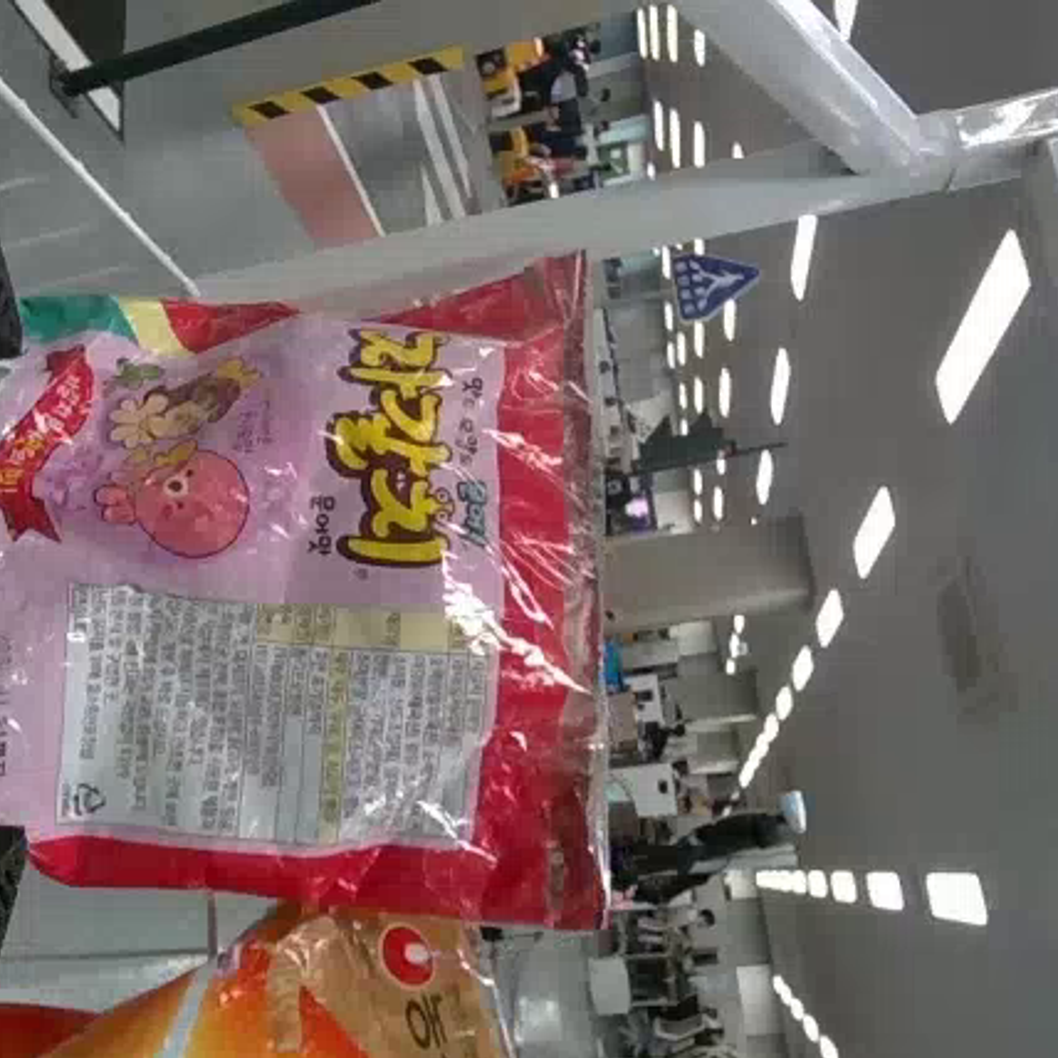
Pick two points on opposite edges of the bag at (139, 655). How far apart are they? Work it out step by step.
Physical size ≈ 15.1 cm
Endpoints: (139, 302), (139, 883)
Apparent size = 883 - 302 = 581 px
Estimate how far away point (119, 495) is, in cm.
22.5
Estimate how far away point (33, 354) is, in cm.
24.1
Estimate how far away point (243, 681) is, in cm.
22.9
